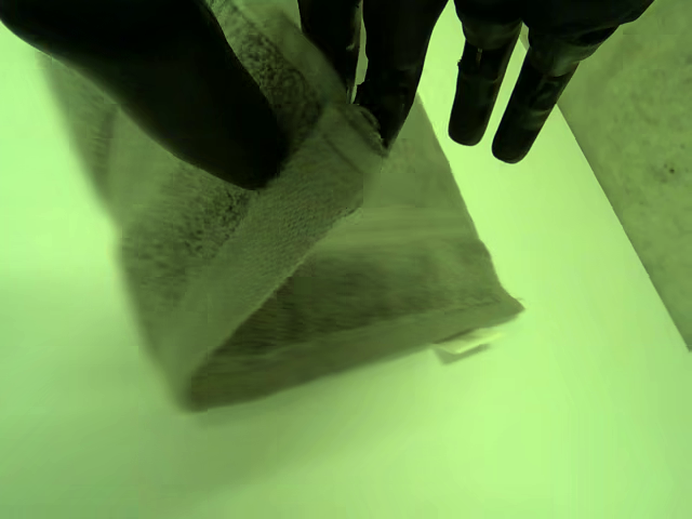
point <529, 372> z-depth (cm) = 33
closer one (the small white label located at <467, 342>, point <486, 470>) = point <486, 470>
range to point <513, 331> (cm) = 34
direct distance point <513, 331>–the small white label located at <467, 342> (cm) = 5
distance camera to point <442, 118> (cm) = 43
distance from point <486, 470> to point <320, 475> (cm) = 11
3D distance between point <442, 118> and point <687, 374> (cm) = 40
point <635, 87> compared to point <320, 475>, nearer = point <320, 475>
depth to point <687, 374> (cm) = 47
